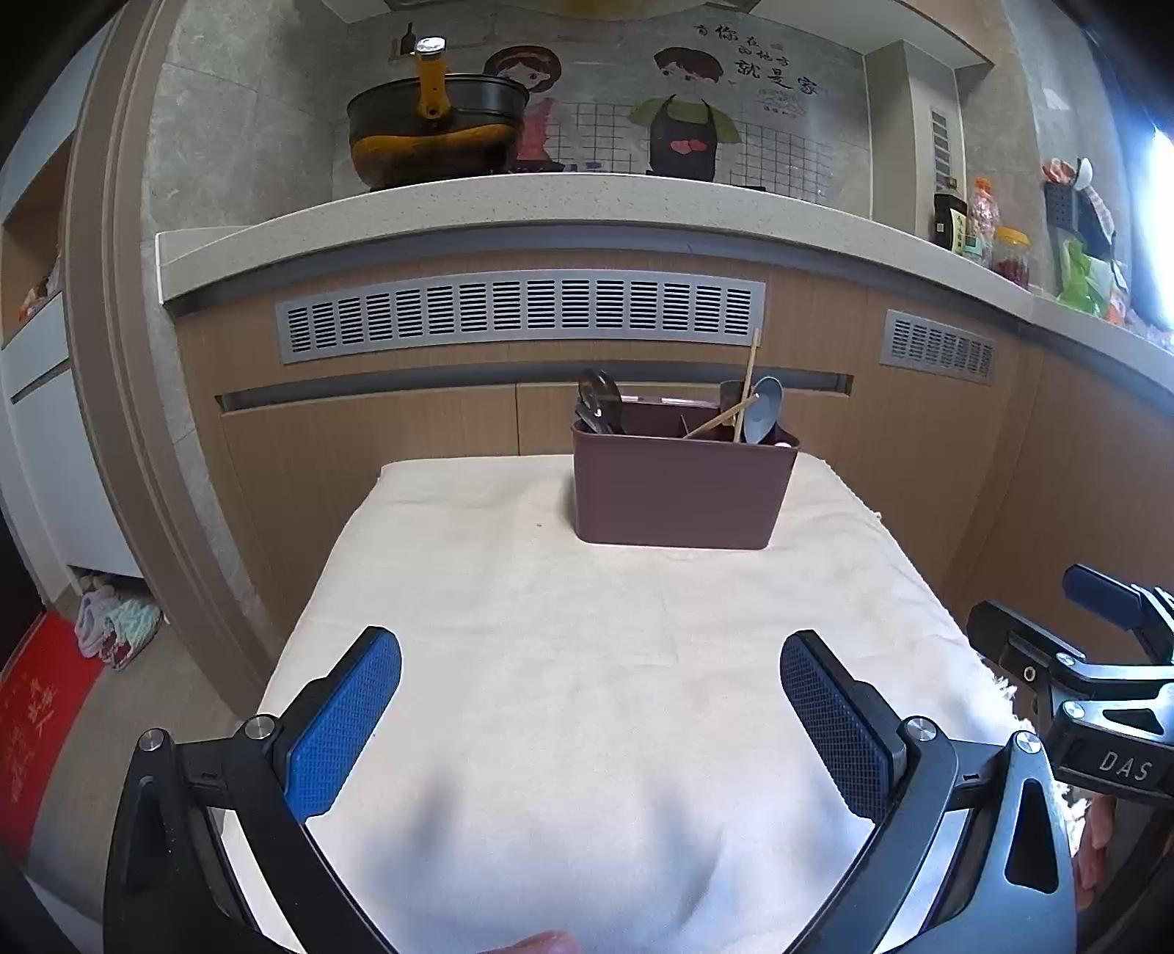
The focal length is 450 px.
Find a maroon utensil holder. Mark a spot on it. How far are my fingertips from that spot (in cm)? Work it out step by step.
Where the fingertips would meet: at (588, 613), depth ~ 13.1 cm
Maroon utensil holder: at (646, 488), depth ~ 35.9 cm
Forward = object depth - fingertip depth = 35.9 - 13.1 = 22.8 cm
Right of the fingertips ~ 4.6 cm
Down from the fingertips ~ -4.1 cm
Total distance = sqrt(forward**2 + right**2 + down**2) = sqrt(22.8**2 + 4.6**2 + (-4.1)**2) = 23.6 cm
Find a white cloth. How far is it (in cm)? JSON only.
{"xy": [588, 753], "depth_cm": 22.2}
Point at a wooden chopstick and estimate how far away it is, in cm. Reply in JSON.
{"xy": [752, 398], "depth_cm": 36.8}
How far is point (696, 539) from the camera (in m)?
0.38
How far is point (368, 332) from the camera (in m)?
0.45
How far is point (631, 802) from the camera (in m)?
0.20
